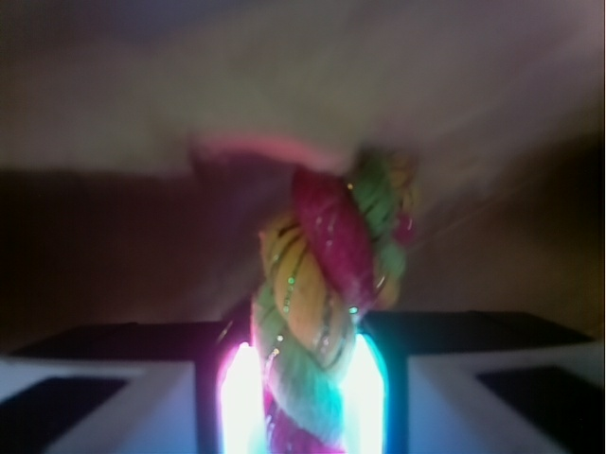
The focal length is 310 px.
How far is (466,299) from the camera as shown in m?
0.122

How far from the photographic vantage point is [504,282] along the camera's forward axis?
0.389 ft

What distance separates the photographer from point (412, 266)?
128 millimetres

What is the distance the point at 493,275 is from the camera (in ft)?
0.393

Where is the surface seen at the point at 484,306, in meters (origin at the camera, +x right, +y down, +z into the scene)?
(0.078, 0.030, 0.120)

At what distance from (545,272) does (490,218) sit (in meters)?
0.029

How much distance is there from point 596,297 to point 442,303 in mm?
58

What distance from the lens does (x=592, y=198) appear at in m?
0.109

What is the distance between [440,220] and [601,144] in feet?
0.239

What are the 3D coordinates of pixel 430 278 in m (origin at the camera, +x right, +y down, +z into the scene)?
(0.058, 0.019, 0.126)

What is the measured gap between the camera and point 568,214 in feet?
0.368

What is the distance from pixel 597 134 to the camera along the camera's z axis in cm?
11.1

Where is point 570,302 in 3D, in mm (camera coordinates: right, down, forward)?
(108, 27, 109)

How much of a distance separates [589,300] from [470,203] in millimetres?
58

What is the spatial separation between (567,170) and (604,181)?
1.4 cm

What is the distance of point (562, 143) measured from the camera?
0.114 m

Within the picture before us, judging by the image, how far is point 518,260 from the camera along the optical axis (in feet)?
0.386
